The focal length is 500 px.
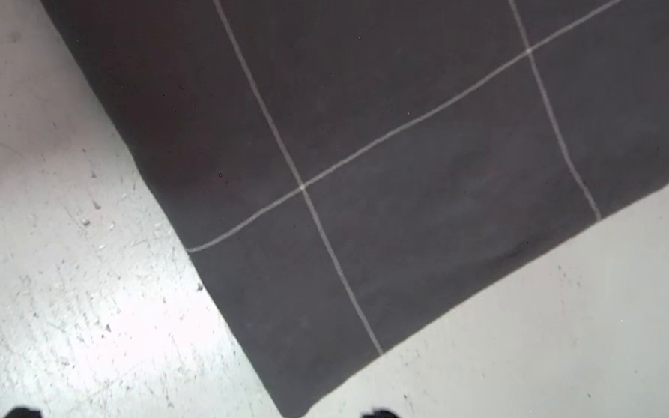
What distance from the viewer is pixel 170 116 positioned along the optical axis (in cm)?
15.0

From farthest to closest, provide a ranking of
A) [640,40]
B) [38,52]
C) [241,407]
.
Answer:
[640,40]
[241,407]
[38,52]

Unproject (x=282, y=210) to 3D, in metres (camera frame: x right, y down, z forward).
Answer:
(-0.019, 0.000, 0.174)

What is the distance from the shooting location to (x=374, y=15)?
167 mm

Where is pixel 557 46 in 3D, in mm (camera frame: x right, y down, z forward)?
(73, -54, 197)

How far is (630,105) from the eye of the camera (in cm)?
21.8

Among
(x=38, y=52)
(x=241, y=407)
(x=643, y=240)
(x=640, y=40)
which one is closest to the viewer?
(x=38, y=52)

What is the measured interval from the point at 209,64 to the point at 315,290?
8.4cm

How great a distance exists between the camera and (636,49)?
211mm

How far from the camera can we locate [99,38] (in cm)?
13.5

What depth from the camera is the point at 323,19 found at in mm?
161

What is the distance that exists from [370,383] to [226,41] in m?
0.133

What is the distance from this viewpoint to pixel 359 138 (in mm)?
176

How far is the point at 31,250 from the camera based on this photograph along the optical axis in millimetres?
144

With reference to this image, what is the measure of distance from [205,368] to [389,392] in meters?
0.074

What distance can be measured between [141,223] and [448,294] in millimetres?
118

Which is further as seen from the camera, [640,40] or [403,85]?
[640,40]

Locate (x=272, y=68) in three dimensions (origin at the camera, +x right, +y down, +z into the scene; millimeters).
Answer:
(-21, -42, 159)

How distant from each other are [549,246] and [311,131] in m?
0.107

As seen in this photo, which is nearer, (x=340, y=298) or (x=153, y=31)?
(x=153, y=31)

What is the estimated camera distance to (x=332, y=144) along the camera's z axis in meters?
0.174

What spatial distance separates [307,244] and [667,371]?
17.8 cm

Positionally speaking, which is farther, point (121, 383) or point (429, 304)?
point (429, 304)
